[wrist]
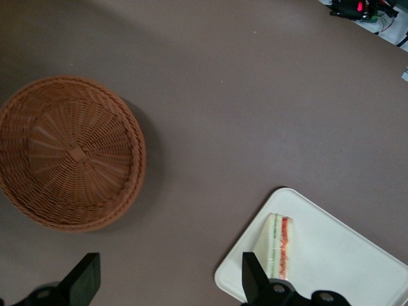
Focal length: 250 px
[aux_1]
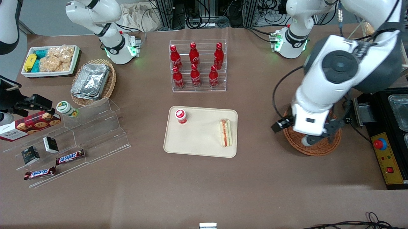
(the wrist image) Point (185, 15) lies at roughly 0.472 meters from the camera.
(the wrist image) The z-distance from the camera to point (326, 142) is 0.494 meters.
